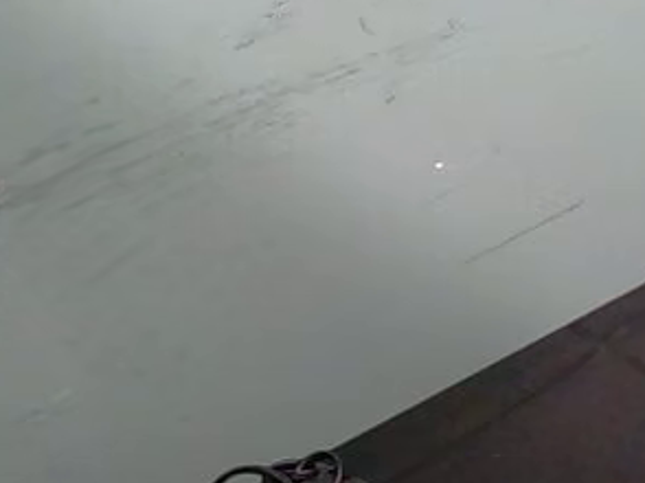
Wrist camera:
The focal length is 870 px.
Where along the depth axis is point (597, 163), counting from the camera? The estimated depth of point (597, 163) from the camera is 75.0 cm.
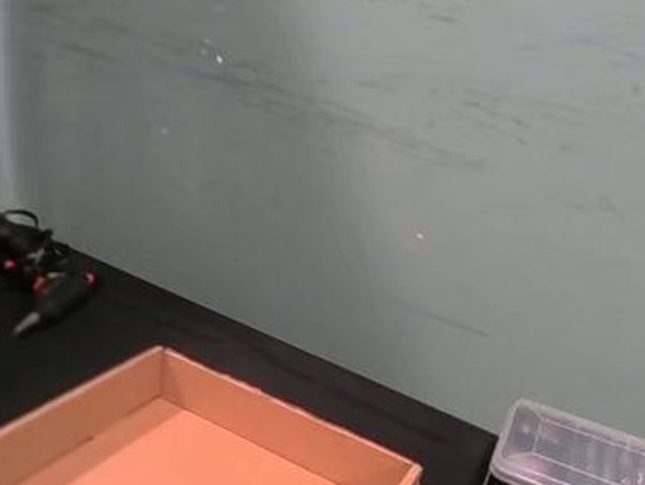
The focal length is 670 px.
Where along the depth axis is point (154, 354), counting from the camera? The estimated depth of point (154, 354) from the camera is 45.7 cm.
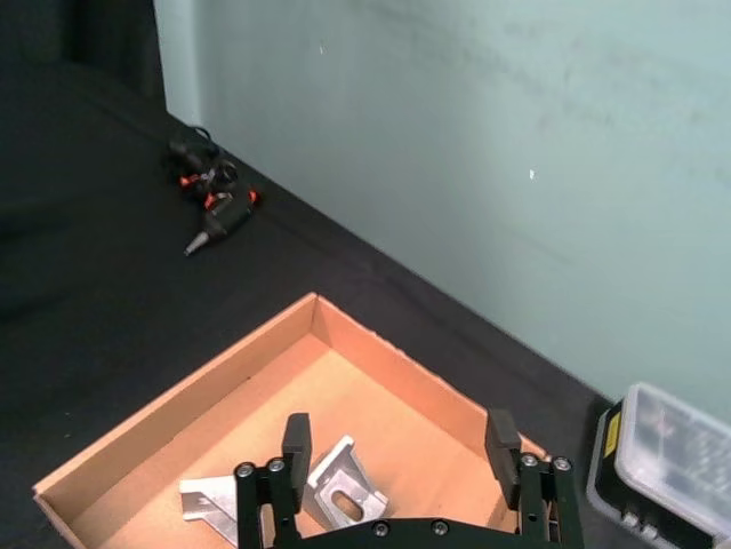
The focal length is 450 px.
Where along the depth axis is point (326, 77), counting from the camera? The estimated depth of point (326, 77) from the camera is 76.2 cm.
